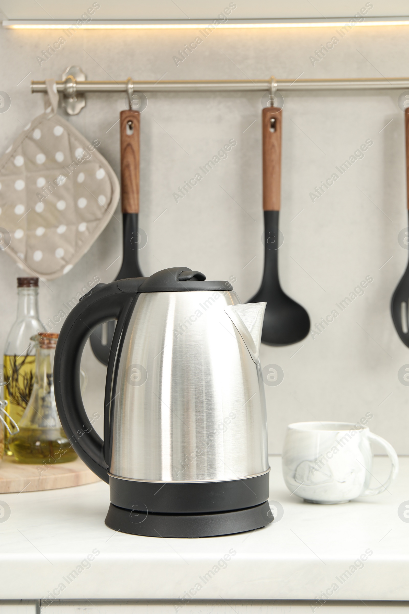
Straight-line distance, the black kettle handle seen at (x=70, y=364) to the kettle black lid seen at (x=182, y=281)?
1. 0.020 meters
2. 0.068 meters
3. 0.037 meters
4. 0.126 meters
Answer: 4
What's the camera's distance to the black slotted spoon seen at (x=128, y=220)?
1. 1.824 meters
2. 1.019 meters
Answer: 2
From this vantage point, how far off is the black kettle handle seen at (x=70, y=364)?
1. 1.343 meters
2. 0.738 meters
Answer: 2
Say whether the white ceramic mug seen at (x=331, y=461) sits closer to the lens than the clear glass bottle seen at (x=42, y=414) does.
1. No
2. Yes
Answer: 2
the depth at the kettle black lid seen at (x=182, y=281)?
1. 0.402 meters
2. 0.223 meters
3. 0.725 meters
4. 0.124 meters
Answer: 3
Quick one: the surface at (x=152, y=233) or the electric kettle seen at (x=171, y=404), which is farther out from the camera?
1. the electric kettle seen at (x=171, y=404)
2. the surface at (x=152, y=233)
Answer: 2
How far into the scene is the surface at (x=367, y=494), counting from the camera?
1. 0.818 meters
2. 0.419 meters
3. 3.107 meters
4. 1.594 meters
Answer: 1
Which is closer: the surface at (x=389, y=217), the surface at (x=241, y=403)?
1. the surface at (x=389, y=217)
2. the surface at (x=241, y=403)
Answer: 2
